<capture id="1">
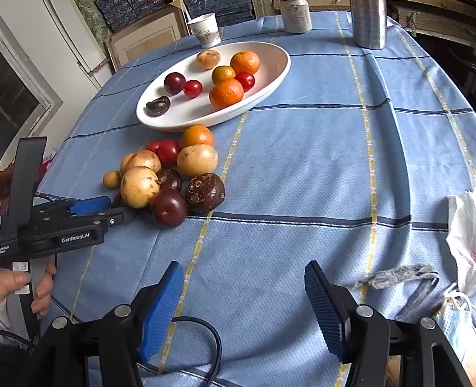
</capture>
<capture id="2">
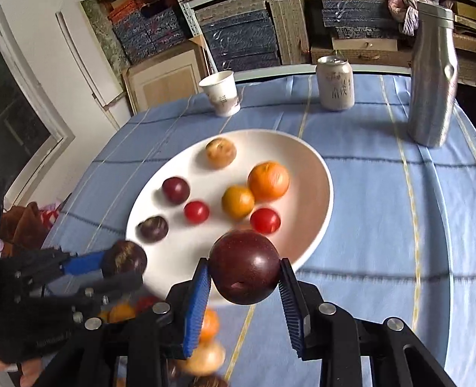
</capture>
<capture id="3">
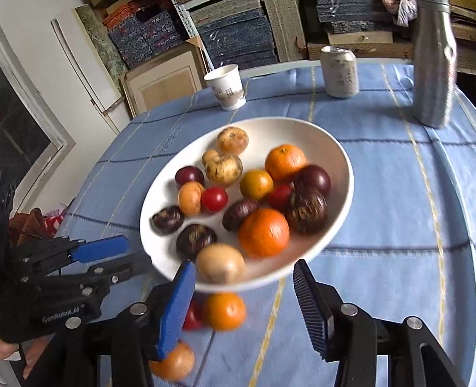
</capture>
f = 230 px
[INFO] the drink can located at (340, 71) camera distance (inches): 12.8
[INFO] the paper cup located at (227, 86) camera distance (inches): 16.7
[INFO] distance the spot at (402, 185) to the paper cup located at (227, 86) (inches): 14.0
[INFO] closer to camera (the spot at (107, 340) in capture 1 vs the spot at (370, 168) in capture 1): spot at (107, 340) in capture 1
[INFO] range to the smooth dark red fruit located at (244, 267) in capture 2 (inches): 4.3
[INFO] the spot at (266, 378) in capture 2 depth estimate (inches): 6.0
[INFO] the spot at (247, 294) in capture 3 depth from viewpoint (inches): 8.1
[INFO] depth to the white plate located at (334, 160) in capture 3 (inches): 9.5
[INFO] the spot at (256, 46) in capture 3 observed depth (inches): 43.4
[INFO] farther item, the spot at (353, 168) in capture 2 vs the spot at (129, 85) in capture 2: spot at (129, 85) in capture 2
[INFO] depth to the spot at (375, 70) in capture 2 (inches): 36.7
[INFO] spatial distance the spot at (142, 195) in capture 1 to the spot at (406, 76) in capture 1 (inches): 16.3
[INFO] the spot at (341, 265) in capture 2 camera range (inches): 7.9
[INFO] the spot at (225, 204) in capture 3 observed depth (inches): 10.6
